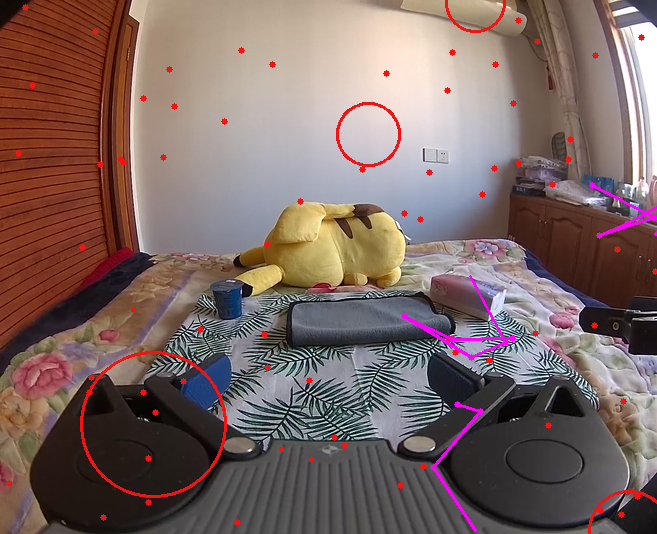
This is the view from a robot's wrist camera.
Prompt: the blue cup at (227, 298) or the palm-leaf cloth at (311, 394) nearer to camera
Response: the palm-leaf cloth

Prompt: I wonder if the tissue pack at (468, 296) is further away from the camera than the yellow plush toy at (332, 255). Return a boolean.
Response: false

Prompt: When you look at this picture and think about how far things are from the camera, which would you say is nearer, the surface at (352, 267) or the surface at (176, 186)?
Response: the surface at (352, 267)

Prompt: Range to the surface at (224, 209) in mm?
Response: 1689 mm

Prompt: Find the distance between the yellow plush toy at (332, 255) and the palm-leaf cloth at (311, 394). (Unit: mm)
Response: 450 mm

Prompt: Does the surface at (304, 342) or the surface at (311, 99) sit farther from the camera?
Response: the surface at (311, 99)

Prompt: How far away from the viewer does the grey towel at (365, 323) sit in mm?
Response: 537 mm

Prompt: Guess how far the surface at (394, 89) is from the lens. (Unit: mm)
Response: 1506 mm

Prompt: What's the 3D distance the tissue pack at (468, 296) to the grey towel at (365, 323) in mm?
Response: 224 mm

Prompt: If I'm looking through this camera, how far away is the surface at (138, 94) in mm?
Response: 1361 mm

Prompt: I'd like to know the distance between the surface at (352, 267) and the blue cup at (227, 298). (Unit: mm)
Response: 351 mm

